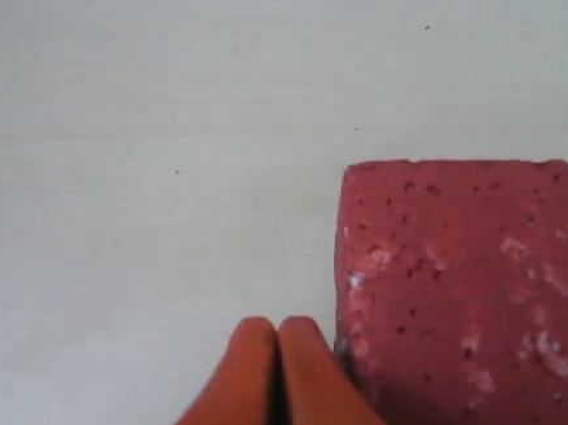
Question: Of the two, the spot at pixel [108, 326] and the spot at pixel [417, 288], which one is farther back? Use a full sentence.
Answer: In this photo, of the spot at pixel [108, 326] and the spot at pixel [417, 288], the more distant one is the spot at pixel [108, 326].

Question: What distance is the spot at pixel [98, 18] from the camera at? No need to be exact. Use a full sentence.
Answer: Measured from the camera, the spot at pixel [98, 18] is 21 cm away.

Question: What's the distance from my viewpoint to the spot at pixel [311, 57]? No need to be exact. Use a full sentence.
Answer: The camera sees the spot at pixel [311, 57] at a depth of 20 cm.

